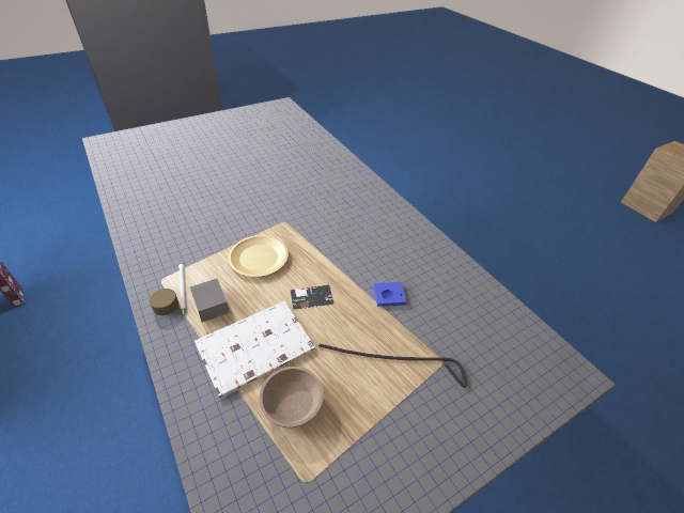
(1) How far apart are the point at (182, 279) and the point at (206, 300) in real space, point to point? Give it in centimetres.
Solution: 11.2
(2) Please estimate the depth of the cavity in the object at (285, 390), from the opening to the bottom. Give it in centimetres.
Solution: 2.1
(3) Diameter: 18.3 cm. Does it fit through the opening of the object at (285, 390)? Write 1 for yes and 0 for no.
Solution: 0
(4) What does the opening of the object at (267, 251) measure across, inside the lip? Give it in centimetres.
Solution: 12.5
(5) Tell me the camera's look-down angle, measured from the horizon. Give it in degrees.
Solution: 44
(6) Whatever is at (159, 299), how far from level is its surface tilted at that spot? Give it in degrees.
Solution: 0
